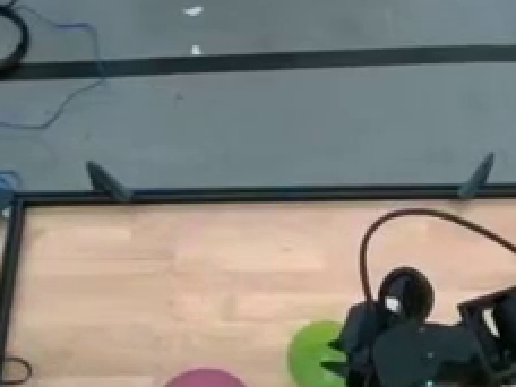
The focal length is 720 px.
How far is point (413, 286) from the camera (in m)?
0.76
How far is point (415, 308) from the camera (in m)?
0.77
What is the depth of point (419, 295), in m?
0.77
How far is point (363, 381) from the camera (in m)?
0.74
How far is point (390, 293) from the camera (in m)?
0.76
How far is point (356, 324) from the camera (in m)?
0.69
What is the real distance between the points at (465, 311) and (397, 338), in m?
0.07
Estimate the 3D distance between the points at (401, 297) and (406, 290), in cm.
0.9
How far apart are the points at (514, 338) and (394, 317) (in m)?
0.12
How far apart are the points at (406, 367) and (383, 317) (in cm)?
9.4
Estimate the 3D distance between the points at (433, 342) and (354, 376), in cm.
15.9
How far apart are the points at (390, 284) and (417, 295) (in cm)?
3.2
